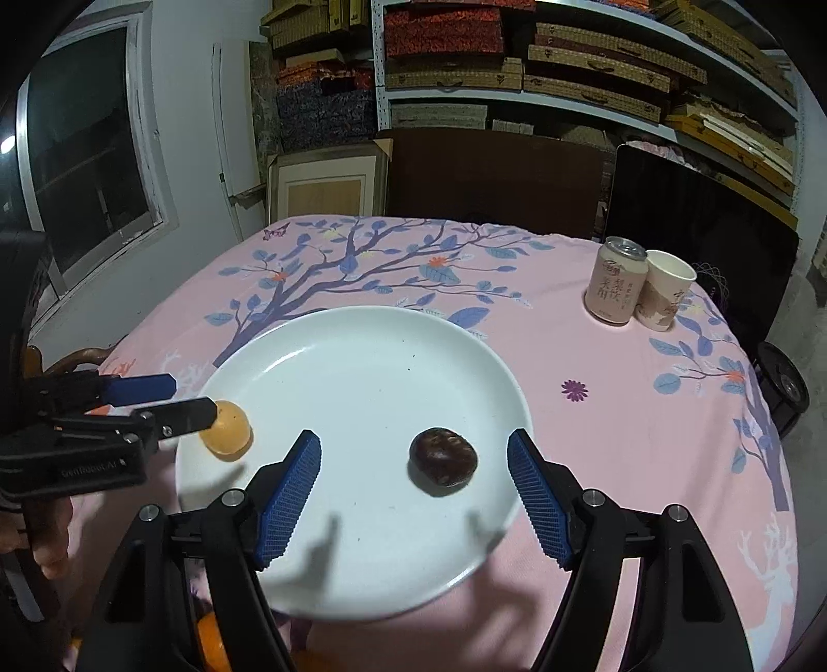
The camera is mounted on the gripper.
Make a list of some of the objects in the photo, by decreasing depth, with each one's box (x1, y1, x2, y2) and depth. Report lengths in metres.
wooden picture frame: [267, 139, 392, 225], 1.174 m
beige drink can: [584, 237, 648, 325], 0.282 m
paper cup: [635, 250, 697, 331], 0.265 m
brown chestnut: [409, 427, 478, 488], 0.183 m
white plate: [176, 306, 531, 619], 0.168 m

